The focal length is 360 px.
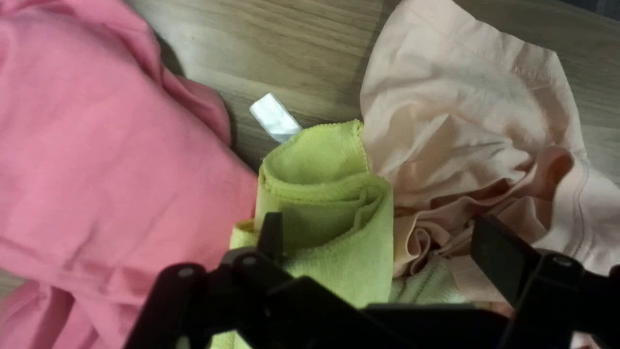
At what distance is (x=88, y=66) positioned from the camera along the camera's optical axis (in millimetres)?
162

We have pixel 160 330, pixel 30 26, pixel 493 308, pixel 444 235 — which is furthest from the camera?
pixel 444 235

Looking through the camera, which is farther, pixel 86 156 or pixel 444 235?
pixel 444 235

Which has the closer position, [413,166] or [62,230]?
[62,230]

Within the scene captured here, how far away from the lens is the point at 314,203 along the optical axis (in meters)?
0.173

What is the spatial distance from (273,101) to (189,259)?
110 mm

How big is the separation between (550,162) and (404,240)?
10.9 centimetres

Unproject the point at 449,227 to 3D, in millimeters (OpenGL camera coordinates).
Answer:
(89, -33, -229)

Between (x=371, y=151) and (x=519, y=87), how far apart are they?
0.377 ft

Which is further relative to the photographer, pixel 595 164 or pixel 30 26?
pixel 595 164

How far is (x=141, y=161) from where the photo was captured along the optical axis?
178 mm

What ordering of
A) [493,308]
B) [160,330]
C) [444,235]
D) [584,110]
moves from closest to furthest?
[160,330] < [493,308] < [444,235] < [584,110]

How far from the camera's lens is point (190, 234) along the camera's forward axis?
200 millimetres

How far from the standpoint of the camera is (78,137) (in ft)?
0.549

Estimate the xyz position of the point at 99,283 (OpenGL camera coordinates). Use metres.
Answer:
(-0.112, -0.057, -0.189)

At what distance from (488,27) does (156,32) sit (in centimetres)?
21.5

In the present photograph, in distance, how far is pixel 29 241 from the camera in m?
0.168

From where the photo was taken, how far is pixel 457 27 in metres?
0.235

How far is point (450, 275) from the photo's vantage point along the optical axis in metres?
0.202

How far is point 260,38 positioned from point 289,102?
0.144 feet

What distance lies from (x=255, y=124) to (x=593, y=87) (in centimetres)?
24.0

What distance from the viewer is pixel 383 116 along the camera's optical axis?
224 mm

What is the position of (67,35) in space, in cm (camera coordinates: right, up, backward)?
(-10.9, 6.3, -15.9)
